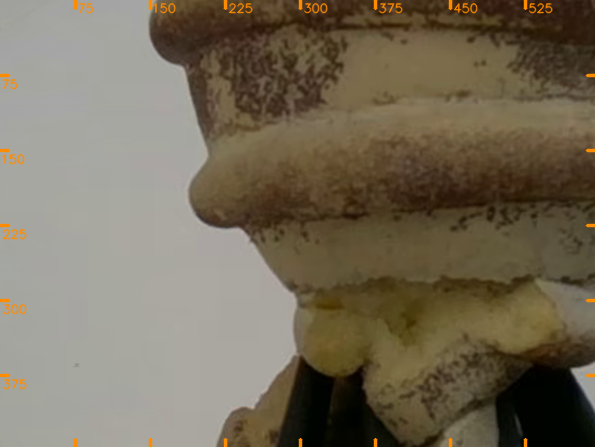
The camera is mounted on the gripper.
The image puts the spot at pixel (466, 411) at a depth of 8.8 centimeters.
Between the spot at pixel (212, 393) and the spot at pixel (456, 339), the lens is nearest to the spot at pixel (456, 339).
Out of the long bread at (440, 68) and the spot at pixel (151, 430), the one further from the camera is the spot at pixel (151, 430).
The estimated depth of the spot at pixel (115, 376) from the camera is 22.7 centimeters.
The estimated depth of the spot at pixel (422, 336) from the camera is 8.8 centimeters.
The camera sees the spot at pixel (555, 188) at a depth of 8.2 centimeters.
